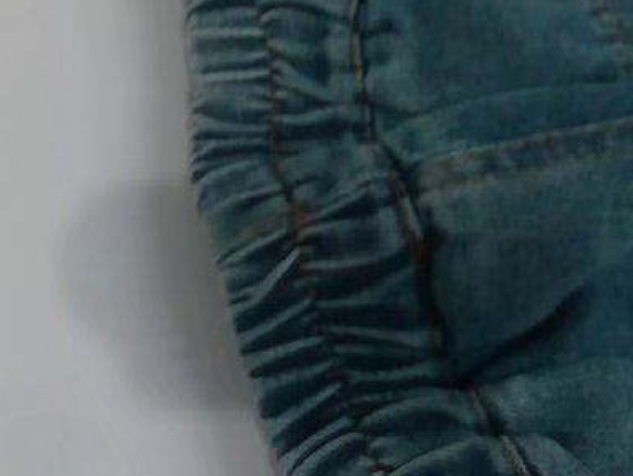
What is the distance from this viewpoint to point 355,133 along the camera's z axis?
234 millimetres

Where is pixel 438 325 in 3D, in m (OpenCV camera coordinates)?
(0.026, 0.019, 0.220)

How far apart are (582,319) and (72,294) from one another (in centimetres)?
11.2

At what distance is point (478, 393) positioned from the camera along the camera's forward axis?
0.215 m

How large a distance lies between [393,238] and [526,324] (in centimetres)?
3.3

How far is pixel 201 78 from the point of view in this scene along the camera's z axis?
0.239m

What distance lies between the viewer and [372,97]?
0.238m

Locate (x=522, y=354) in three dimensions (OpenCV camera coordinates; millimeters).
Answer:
(43, 25, 218)

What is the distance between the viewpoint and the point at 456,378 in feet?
0.713

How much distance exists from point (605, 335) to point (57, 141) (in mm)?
132

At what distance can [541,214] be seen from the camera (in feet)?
0.719

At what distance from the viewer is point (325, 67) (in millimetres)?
240

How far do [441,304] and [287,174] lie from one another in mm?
45

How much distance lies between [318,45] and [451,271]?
6.4 cm

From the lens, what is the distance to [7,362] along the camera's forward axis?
21.9cm

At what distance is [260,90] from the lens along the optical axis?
0.777 feet

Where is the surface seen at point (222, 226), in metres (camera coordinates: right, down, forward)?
(-0.021, -0.003, 0.225)

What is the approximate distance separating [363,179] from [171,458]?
7.4 centimetres
